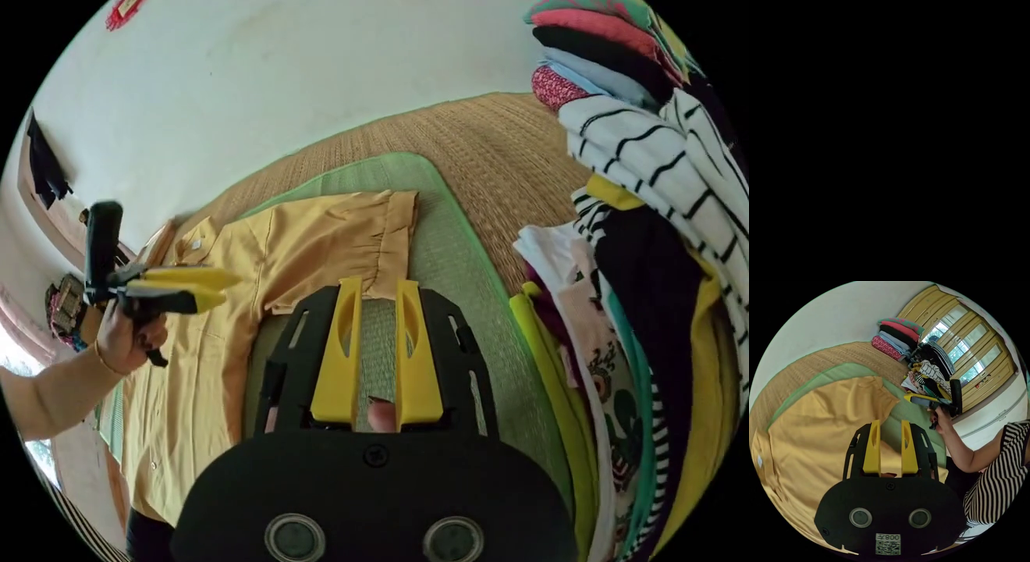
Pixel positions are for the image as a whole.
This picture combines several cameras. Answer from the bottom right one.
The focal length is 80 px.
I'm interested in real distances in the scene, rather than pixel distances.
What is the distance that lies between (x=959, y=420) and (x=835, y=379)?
1621 millimetres

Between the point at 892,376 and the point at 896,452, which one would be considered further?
the point at 892,376

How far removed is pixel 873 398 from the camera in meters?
0.258

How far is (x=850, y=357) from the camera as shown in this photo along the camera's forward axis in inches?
12.67

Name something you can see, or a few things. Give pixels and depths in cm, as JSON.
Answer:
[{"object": "yellow long sleeve shirt", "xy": [822, 421], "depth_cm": 16.2}, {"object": "green mat", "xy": [906, 412], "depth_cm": 32.6}]

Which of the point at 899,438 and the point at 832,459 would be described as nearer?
the point at 832,459

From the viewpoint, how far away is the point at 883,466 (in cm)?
19.0

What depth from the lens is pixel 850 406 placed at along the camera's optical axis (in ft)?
0.700

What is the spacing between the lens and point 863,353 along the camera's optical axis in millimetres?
388

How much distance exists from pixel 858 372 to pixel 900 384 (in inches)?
8.53

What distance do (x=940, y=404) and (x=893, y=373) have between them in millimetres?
337

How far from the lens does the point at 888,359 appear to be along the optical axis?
487 millimetres

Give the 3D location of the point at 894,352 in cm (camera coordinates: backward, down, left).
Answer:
(-49.7, -56.1, -2.7)

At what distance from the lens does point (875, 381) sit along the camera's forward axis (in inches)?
11.92

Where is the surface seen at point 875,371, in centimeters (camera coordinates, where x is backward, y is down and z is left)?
(-35.7, -26.4, 7.6)

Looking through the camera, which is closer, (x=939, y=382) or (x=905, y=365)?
(x=939, y=382)

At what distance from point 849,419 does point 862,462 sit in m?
0.163

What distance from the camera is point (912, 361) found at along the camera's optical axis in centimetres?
54.8
